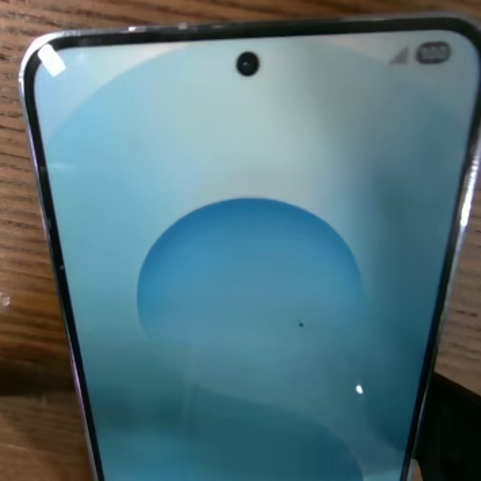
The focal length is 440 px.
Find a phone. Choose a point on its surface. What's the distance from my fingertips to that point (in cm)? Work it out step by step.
Where the fingertips would meet: at (195, 393), depth ≈ 9.5 cm
Phone: at (255, 148), depth ≈ 6.9 cm
Forward = object depth - fingertip depth = 6.9 - 9.5 = -2.6 cm
Right of the fingertips ≈ 1.0 cm
Down from the fingertips ≈ -4.8 cm
Total distance = √(forward² + right² + down²) = √((-2.6)² + 1.0² + (-4.8)²) = 5.5 cm
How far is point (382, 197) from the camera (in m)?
0.07
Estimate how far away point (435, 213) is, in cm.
7.3
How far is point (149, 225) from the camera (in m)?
0.07
